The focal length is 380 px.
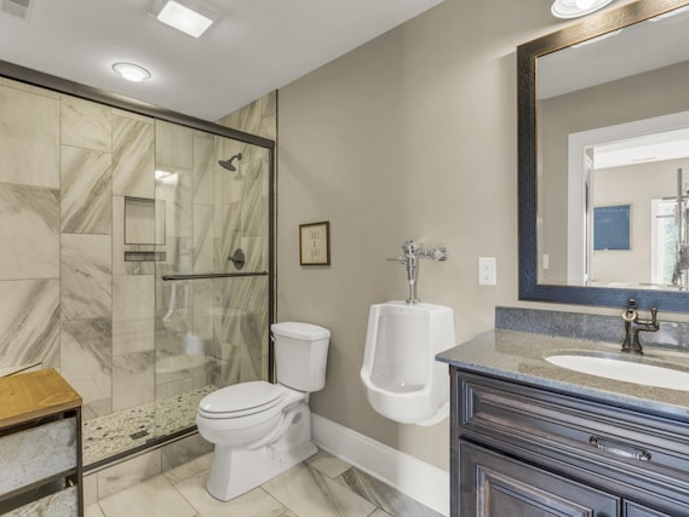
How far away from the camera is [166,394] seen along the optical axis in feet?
8.09

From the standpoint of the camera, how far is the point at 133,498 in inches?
71.2

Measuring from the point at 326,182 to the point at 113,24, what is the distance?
1334 mm

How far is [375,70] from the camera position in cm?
202

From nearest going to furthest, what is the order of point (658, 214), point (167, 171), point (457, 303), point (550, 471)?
point (550, 471) → point (658, 214) → point (457, 303) → point (167, 171)

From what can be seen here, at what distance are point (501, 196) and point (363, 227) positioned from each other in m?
0.75

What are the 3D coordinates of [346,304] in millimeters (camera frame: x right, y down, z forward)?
(12, 266, 2173)

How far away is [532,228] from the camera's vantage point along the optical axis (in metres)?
1.49

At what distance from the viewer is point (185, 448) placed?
7.02 feet

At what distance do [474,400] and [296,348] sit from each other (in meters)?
1.25

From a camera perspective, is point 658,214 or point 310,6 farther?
point 310,6

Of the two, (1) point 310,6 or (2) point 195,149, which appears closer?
(1) point 310,6

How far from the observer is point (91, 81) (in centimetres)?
245

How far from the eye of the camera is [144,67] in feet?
7.51

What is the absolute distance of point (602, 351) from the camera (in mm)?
1242

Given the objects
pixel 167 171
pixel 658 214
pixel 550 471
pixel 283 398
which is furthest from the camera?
pixel 167 171

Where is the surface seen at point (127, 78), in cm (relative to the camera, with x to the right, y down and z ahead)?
(-141, -117, 242)

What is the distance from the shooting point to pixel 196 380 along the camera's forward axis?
258cm

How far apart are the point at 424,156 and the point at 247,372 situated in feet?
6.13

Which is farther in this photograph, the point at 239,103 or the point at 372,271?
the point at 239,103

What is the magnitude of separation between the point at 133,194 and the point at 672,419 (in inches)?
118

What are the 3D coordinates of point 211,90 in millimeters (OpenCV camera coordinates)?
(-932, -1174, 2611)

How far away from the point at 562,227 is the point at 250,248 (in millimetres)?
1897
